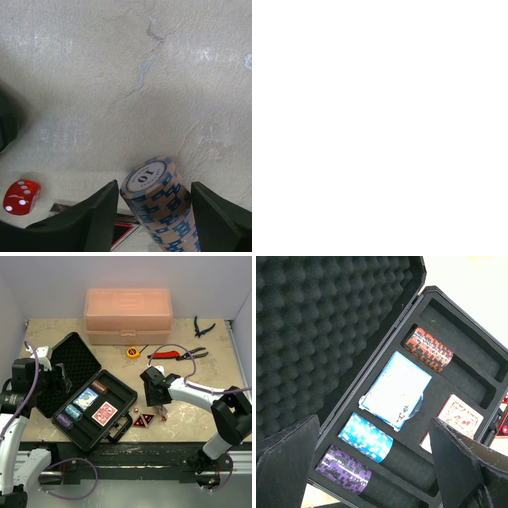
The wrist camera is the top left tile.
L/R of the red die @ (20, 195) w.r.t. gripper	left
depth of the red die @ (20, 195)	152 mm
